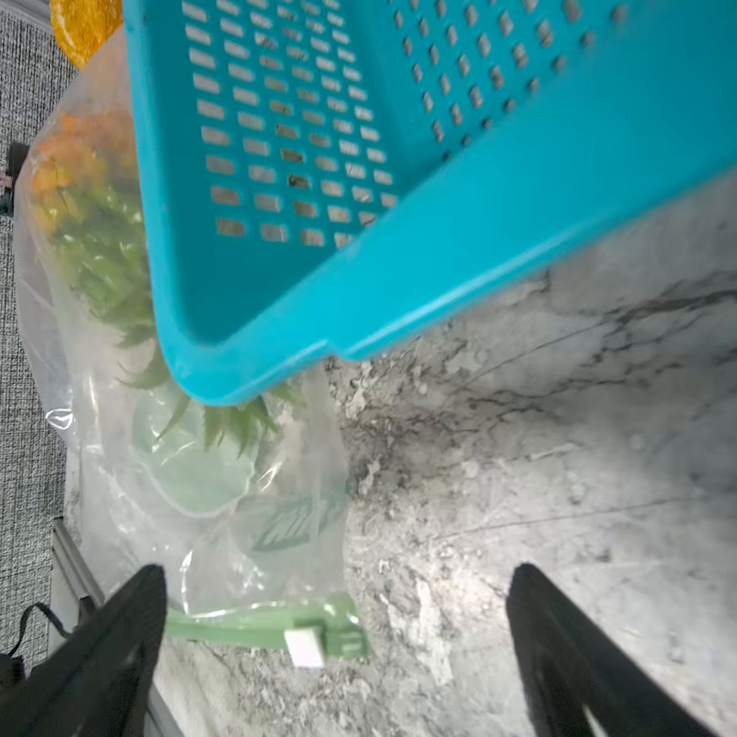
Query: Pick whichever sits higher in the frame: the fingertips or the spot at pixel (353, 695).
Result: the fingertips
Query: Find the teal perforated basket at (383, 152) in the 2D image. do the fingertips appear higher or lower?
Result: lower
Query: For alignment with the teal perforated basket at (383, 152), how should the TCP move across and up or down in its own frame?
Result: right: 0.6 inches and up: 3.3 inches
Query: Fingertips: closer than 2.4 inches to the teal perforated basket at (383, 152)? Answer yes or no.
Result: no
